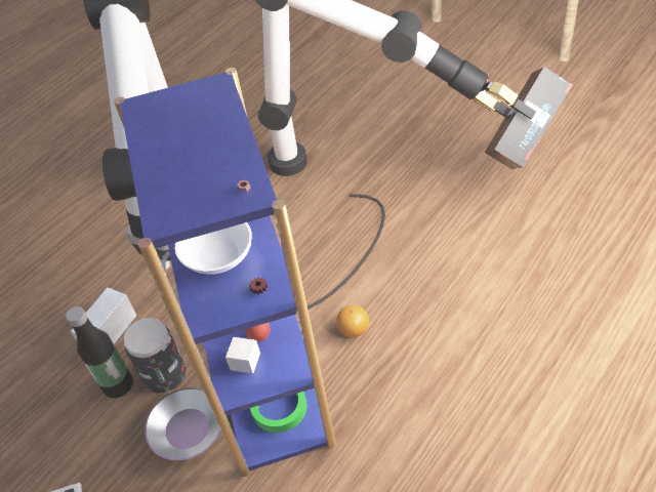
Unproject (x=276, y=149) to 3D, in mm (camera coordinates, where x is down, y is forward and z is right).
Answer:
(-222, 1747, -119)

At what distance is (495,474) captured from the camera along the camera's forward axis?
126.3 centimetres

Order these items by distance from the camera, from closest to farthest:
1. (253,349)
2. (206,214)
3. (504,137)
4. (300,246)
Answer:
(206,214) → (253,349) → (504,137) → (300,246)

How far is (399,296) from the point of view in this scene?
59.85 inches

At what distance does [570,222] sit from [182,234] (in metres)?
1.00

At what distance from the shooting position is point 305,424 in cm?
134.2

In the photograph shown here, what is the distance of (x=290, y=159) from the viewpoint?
1764 mm

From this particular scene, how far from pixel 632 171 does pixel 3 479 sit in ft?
4.62

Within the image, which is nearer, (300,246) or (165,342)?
(165,342)

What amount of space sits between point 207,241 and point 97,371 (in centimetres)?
41.8

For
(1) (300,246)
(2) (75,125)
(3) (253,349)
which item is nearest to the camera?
(3) (253,349)

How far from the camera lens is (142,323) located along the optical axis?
1.37 metres

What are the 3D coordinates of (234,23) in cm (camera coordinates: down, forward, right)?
(-65.1, 222.6, -27.4)

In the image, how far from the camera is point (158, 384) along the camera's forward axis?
1.40 metres

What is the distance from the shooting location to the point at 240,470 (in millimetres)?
1291

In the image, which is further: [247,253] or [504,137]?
[504,137]

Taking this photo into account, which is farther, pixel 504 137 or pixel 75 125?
pixel 75 125

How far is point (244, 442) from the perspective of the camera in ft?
4.37

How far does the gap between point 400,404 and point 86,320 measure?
56.6 centimetres

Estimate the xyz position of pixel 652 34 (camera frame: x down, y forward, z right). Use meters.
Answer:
(-0.551, 1.986, 0.845)

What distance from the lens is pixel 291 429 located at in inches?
52.71

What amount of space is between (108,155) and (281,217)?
0.53 metres

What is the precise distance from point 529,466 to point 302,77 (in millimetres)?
1181
